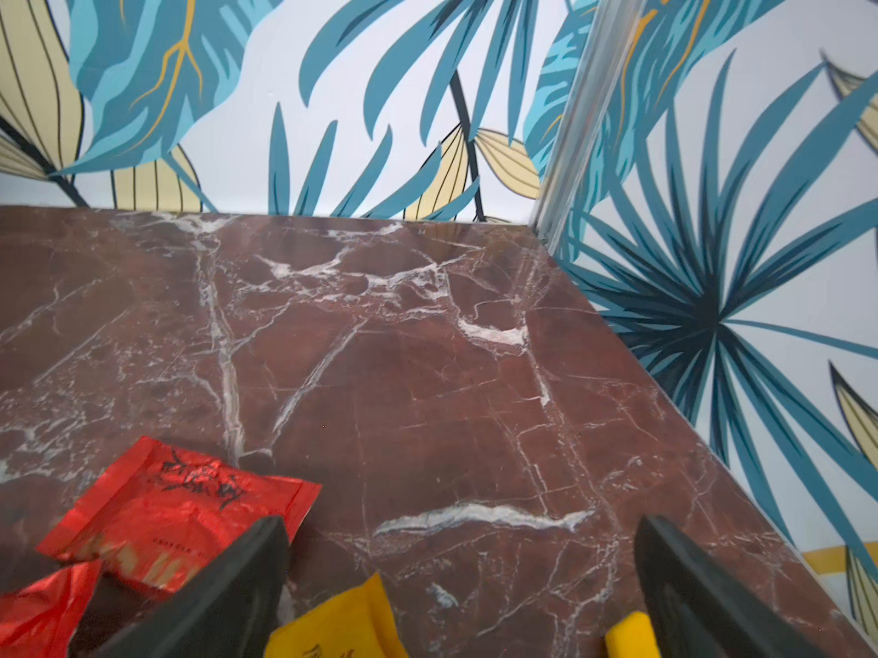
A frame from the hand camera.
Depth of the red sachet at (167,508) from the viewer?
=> 6.4 in
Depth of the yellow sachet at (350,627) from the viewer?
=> 5.8 in
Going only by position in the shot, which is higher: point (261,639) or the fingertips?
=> The fingertips
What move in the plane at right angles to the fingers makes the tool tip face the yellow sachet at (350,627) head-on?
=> Left 1.7 in, down 3.1 in
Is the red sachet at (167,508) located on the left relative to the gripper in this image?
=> Yes
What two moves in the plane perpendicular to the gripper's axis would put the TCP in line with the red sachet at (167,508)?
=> Left 5.1 in, down 2.1 in
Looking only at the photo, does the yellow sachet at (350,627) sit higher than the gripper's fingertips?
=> No
